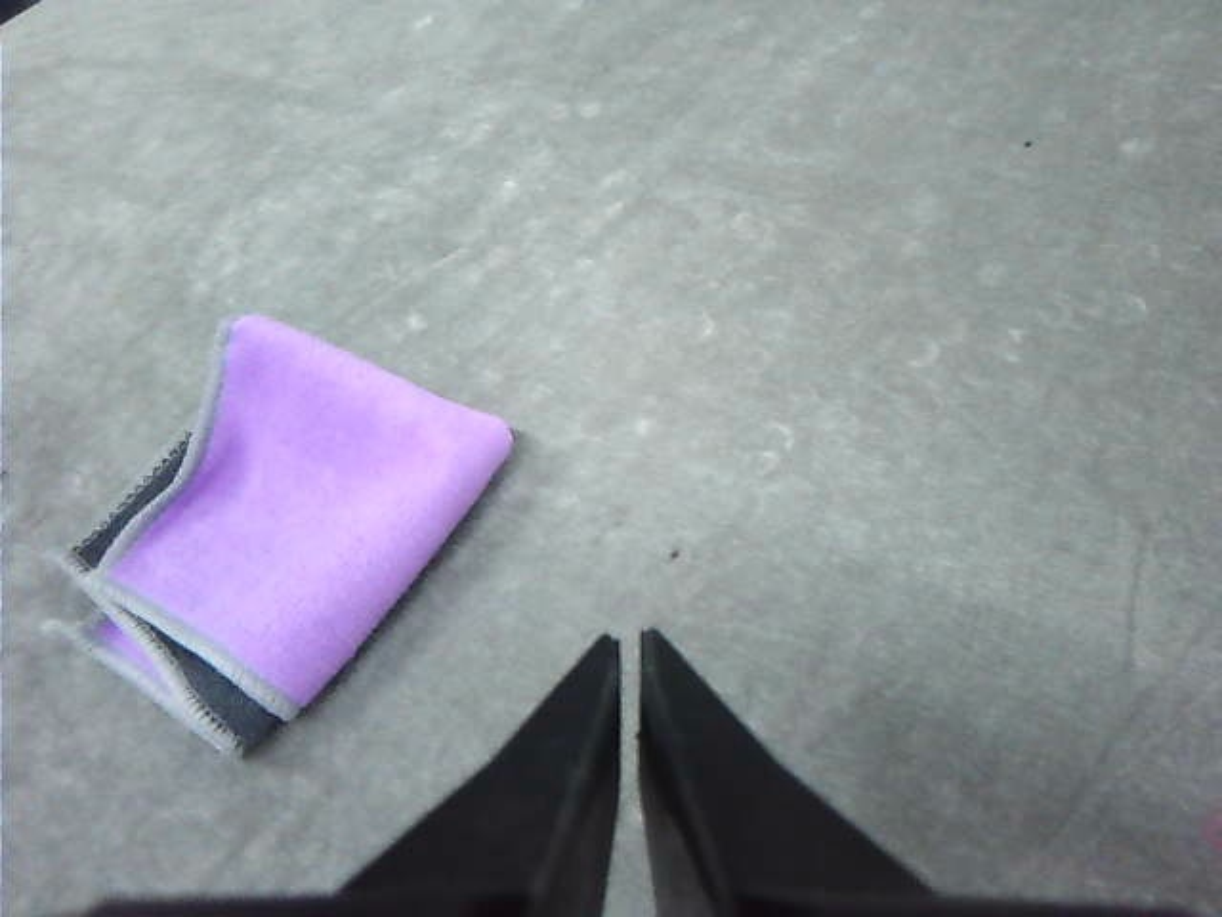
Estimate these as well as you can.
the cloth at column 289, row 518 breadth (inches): 5.2
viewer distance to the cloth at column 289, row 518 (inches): 11.8
